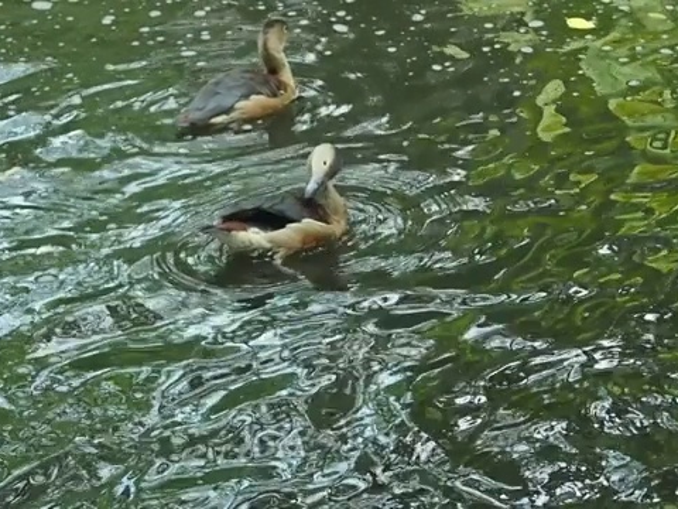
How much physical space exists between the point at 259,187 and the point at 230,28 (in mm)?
2854

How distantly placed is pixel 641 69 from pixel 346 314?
3479 millimetres

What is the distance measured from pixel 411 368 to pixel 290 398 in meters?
0.52

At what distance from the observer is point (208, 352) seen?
5.26 metres

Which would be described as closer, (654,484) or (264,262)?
(654,484)

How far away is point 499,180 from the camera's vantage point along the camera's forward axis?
261 inches

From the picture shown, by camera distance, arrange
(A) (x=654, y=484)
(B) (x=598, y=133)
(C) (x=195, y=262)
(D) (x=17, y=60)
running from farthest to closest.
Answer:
(D) (x=17, y=60) → (B) (x=598, y=133) → (C) (x=195, y=262) → (A) (x=654, y=484)

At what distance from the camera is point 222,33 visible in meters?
9.15

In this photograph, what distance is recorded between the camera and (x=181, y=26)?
923cm

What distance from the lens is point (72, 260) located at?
6.04 meters

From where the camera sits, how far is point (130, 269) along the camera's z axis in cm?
594

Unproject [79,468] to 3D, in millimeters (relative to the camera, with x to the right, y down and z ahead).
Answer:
(-928, 766, 4569)

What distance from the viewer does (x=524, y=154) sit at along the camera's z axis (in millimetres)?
6919

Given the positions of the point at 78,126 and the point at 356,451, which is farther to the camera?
the point at 78,126

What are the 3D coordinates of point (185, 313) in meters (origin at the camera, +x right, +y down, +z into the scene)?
(-0.67, 0.26, 5.56)

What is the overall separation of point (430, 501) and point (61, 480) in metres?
1.31

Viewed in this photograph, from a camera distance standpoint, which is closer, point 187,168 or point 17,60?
point 187,168

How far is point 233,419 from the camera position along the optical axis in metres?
4.82

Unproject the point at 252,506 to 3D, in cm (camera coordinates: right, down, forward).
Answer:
(-29, 86, 433)

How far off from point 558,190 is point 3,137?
10.7 feet

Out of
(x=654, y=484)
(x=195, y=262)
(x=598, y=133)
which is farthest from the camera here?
(x=598, y=133)

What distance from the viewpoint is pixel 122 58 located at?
8596mm

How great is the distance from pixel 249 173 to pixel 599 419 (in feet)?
9.41
